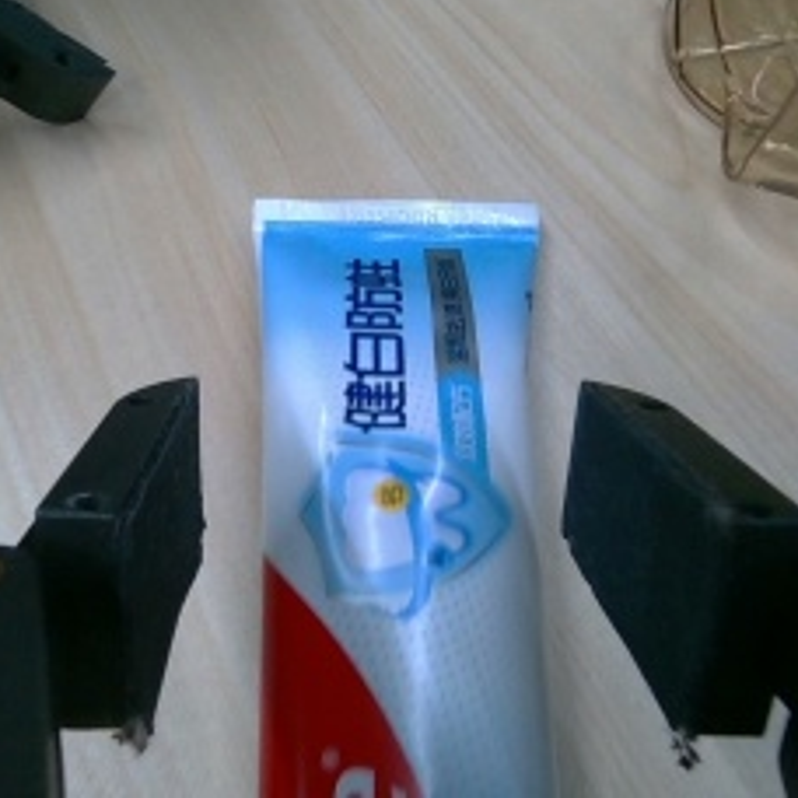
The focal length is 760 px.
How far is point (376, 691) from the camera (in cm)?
10.3
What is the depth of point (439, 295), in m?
0.141
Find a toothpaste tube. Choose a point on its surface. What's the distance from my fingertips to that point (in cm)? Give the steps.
Where the fingertips would meet: at (370, 422), depth ≈ 11.2 cm
Toothpaste tube: at (400, 694), depth ≈ 10.3 cm
Ahead = object depth - fingertip depth = 10.3 - 11.2 = -0.9 cm
Right of the fingertips ≈ 0.3 cm
Down from the fingertips ≈ 3.6 cm
Total distance = sqrt(ahead^2 + right^2 + down^2) = sqrt((-0.9)^2 + 0.3^2 + 3.6^2) = 3.7 cm
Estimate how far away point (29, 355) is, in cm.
16.5
